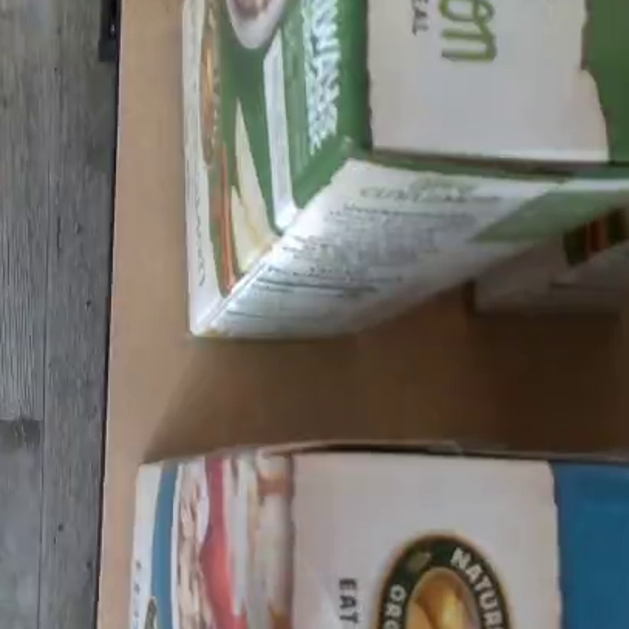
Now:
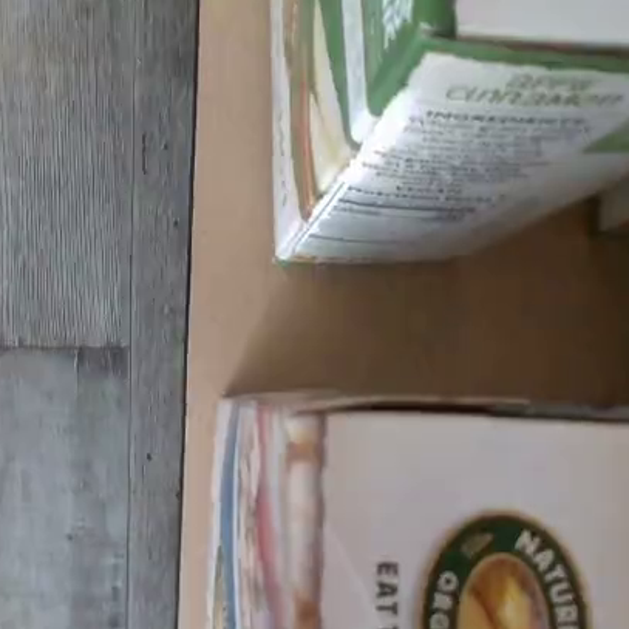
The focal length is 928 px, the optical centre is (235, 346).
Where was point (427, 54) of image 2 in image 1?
[347, 161]
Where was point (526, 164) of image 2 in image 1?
[420, 251]
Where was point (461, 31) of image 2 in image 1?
[376, 144]
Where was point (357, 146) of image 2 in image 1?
[280, 232]
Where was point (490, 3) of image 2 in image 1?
[400, 124]
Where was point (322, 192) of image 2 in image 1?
[243, 272]
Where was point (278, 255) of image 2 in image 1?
[193, 331]
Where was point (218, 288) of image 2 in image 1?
[135, 361]
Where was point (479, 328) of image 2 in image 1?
[375, 398]
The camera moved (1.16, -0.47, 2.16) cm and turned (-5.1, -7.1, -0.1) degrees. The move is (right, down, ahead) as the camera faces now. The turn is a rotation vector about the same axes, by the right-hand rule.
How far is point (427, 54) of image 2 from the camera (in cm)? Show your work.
Same point in image 1: (347, 161)
Lens distortion: small
Corrected for the turn = (347, 161) rotated by (5.1, 7.1, 0.1) degrees = (470, 68)
Disparity in x = 470 - 427 = 43 px
Pixels from centre = 470 - 235 = 235 px
Depth = (focal length * move right - pixels from centre * move ahead) / disparity = (928 * 1.16 - 235 * 2.16) / 43 = (1076.48 - 507.6) / 43 = 568.88 / 43 = 13.2 cm
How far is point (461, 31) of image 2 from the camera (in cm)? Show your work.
Same point in image 1: (376, 144)
Lens distortion: small
Corrected for the turn = (376, 144) rotated by (5.1, 7.1, 0.1) degrees = (502, 49)
Disparity in x = 502 - 461 = 41 px
Pixels from centre = 502 - 235 = 267 px
Depth = (focal length * move right - pixels from centre * move ahead) / disparity = (928 * 1.16 - 267 * 2.16) / 41 = (1076.48 - 576.72) / 41 = 499.76 / 41 = 12.2 cm
